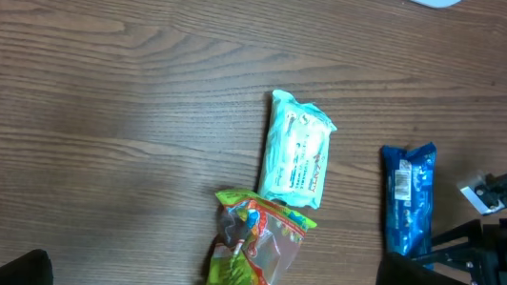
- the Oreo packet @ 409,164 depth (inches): 14.4
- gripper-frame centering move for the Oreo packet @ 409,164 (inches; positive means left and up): -9.3, -3.7
